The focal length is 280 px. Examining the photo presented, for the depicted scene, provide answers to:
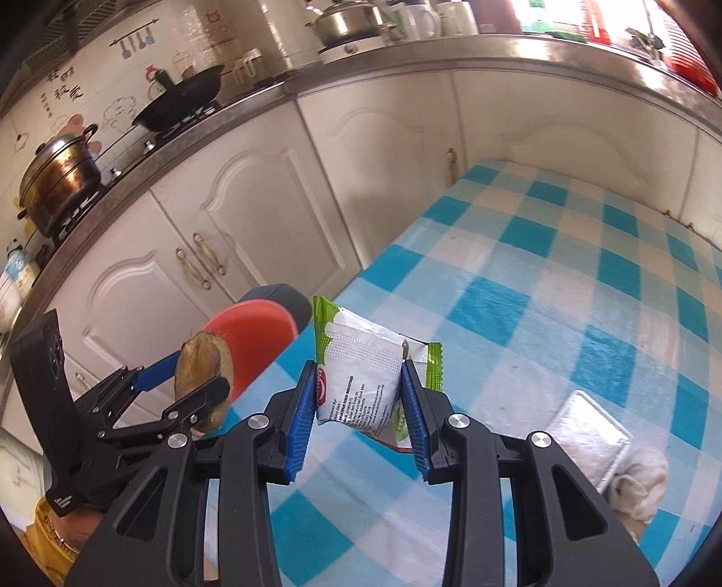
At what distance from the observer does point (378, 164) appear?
0.580m

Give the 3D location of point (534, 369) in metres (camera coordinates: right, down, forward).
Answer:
(0.122, 0.050, 0.167)

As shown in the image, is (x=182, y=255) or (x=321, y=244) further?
(x=321, y=244)

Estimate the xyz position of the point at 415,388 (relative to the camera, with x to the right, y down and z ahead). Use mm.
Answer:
(19, 31, 94)

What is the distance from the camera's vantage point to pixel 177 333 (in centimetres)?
57.3

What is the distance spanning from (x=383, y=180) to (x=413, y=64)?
0.303 m

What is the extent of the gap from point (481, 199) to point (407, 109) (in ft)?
0.841

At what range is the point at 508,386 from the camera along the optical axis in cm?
16.6

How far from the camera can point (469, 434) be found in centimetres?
6.6

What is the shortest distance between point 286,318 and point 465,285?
0.257m

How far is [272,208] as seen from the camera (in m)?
0.660

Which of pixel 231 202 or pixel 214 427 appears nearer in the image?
pixel 214 427

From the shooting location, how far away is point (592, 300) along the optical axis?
18.3cm

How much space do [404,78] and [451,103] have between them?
9.8 cm

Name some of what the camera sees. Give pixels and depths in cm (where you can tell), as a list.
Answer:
- table (518, 280): 22.0 cm
- silver foil packet (591, 428)
- crumpled white tissue (640, 478)
- bucket (253, 334): 46.4 cm

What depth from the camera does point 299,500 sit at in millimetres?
149

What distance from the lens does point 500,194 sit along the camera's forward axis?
314 mm

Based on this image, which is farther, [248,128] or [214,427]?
[248,128]
